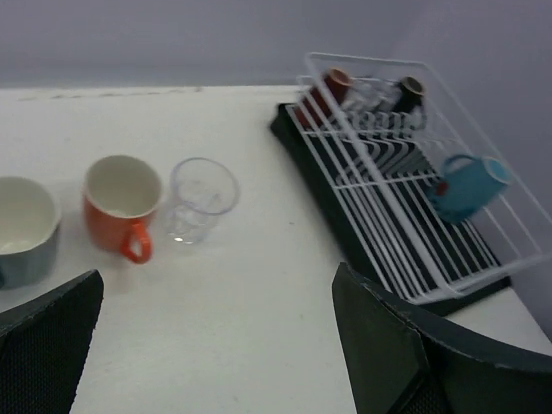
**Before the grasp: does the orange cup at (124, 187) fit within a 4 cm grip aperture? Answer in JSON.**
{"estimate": false}

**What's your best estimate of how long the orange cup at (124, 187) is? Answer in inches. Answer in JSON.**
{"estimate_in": 4.3}

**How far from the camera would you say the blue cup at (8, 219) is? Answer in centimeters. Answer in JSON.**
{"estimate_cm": 34.8}

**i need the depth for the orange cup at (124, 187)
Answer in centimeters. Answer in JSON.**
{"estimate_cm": 43.5}

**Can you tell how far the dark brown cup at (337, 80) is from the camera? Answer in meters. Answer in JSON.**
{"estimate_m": 0.581}

